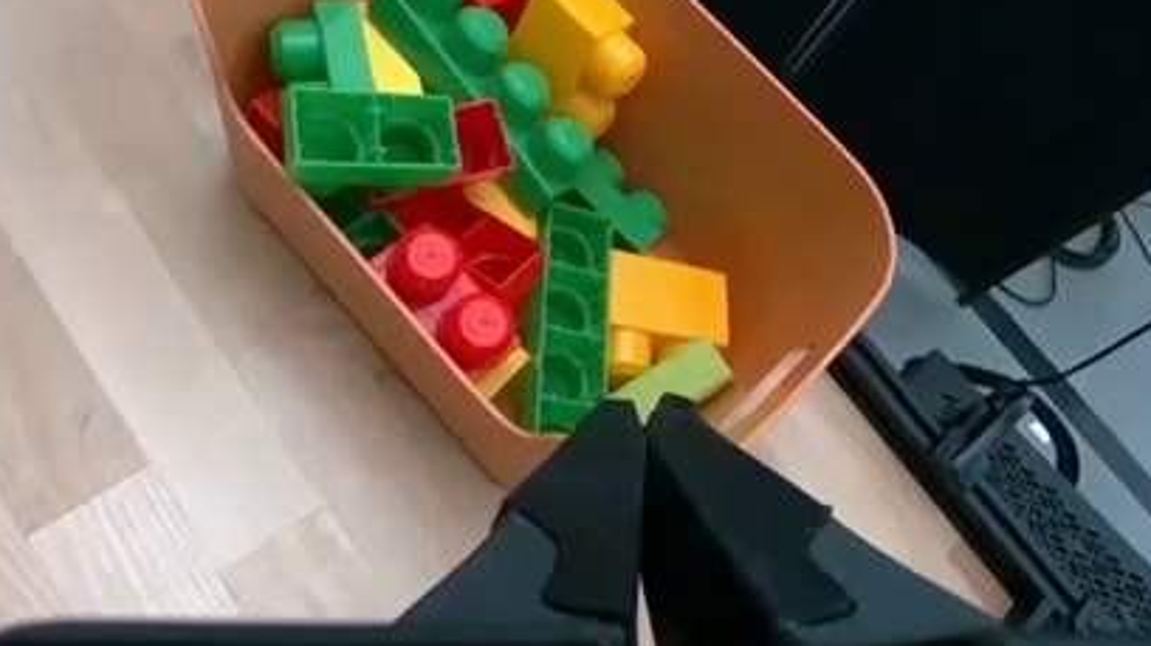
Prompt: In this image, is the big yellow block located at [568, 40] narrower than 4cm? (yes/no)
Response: no

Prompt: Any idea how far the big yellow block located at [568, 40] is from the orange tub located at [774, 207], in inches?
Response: 4.7in or so.

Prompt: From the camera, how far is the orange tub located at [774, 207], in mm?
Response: It's about 415mm away.

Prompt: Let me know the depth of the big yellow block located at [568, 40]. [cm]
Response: I'd say 41.2cm.

